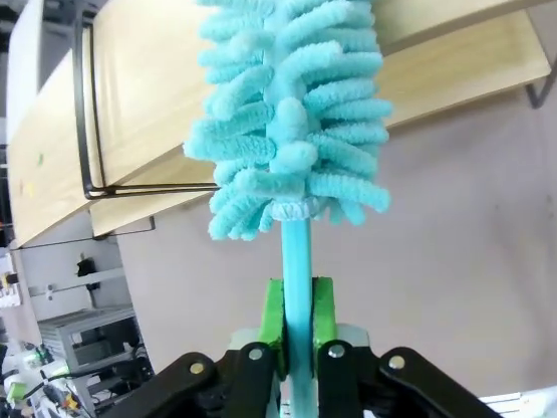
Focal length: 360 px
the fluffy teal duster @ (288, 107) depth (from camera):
10 cm
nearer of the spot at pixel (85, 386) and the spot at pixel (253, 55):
the spot at pixel (253, 55)
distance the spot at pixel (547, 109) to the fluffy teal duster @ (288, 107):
45 cm
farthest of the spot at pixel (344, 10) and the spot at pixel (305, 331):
the spot at pixel (305, 331)
